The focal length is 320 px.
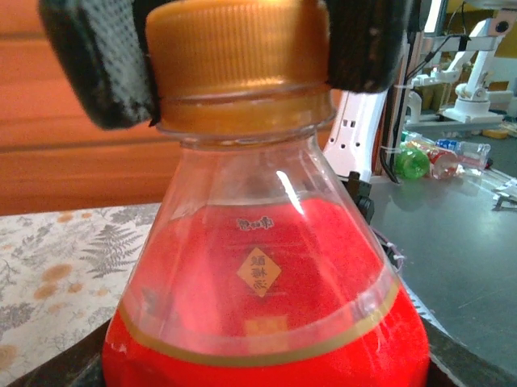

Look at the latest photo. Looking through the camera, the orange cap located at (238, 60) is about 5.8 cm away.
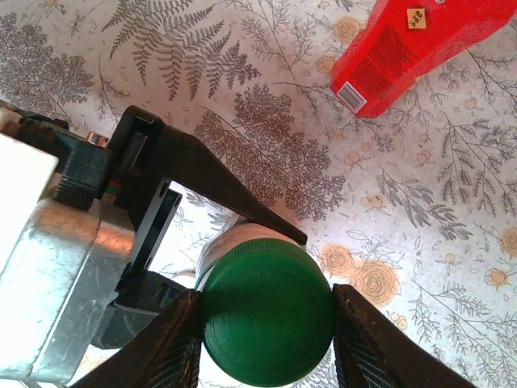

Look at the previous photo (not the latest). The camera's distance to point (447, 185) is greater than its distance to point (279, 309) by 66.3 cm.
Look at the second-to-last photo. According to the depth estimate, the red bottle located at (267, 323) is 6.0 cm from the camera.
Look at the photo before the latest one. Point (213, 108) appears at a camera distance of 6.2 cm.
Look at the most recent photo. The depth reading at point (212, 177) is 14.0 cm.
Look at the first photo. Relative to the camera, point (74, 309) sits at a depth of 41.1 cm.
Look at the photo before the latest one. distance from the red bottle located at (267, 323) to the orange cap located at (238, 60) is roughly 5.0 cm
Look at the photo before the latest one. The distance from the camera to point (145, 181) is 69.6 cm.
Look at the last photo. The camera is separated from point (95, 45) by 30.1 cm.
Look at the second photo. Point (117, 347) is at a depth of 13.1 cm.
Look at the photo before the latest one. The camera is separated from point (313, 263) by 6.4 cm.
